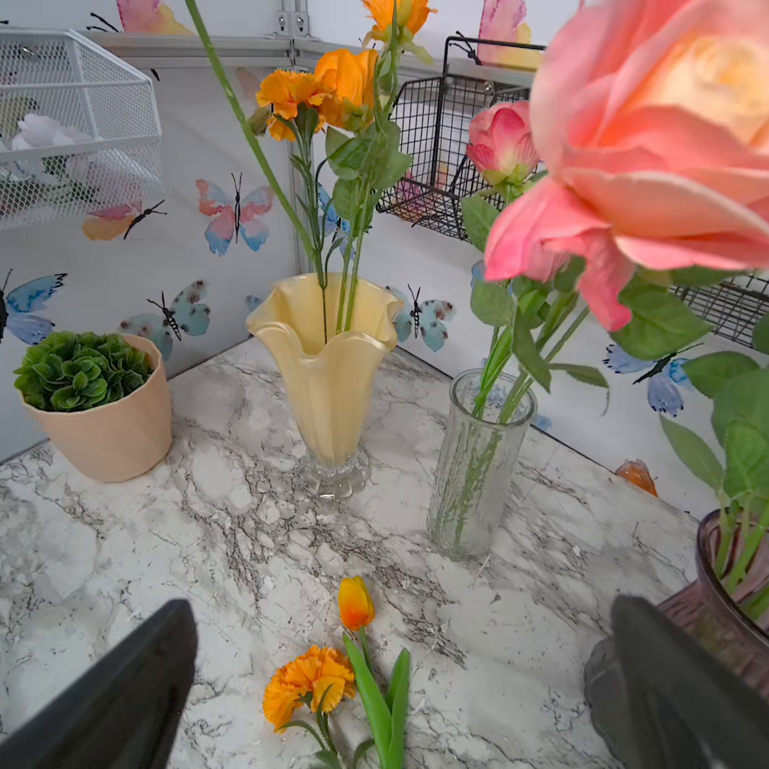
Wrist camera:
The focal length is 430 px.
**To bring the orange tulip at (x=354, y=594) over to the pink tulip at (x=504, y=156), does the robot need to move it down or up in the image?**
Up.

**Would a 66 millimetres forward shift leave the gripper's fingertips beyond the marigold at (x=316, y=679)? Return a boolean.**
False

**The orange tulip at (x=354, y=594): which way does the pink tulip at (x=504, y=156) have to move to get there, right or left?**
Left.

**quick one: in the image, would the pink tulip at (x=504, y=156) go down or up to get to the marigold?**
Down.

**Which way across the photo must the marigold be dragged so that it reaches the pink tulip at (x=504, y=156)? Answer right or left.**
Right.

